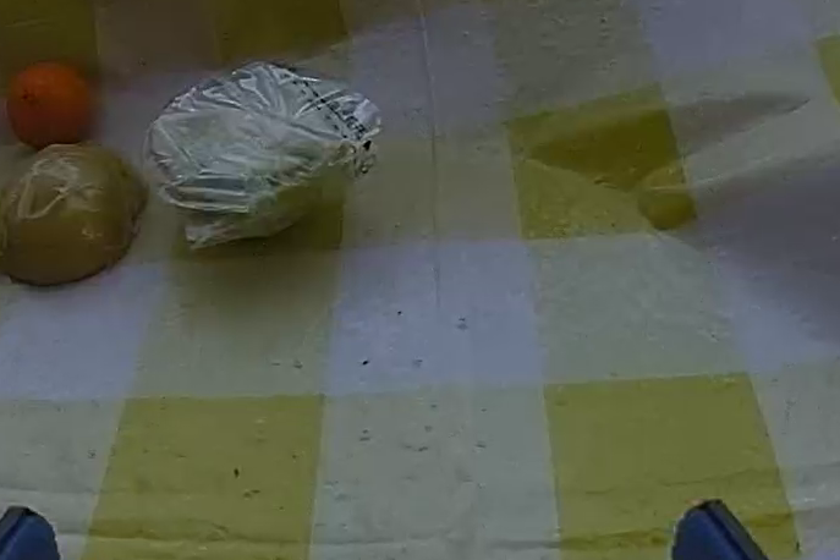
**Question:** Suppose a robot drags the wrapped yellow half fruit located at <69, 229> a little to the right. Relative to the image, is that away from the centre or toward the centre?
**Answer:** toward the centre

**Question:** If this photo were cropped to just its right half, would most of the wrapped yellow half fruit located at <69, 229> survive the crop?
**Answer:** no

